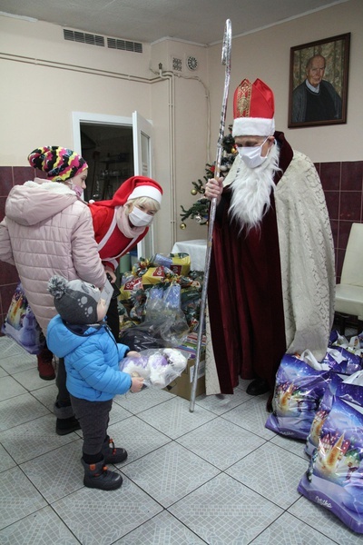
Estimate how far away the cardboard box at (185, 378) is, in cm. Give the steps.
Opposite edges: (189, 357), (189, 400)
True span ≈ 25.7 cm
Span in the image = 400 − 357 = 43 px
Focal length ≈ 420 px
Distance = focal length × true span ÷ span in the image = 420 × 25.7 ÷ 43 = 251.0 cm
